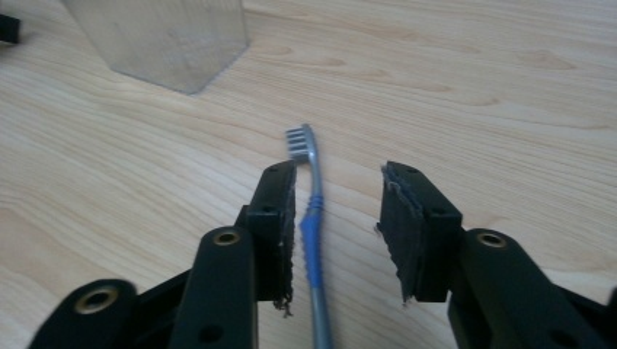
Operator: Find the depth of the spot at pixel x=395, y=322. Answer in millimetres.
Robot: 140 mm.
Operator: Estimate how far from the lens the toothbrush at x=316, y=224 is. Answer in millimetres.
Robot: 162 mm.
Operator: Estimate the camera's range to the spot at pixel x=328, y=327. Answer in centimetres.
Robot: 13.5 cm.
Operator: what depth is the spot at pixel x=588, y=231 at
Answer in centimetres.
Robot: 16.0 cm.
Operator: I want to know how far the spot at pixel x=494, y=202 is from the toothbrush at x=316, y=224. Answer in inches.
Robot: 3.9 in.
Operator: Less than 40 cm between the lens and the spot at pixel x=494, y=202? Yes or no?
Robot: Yes.
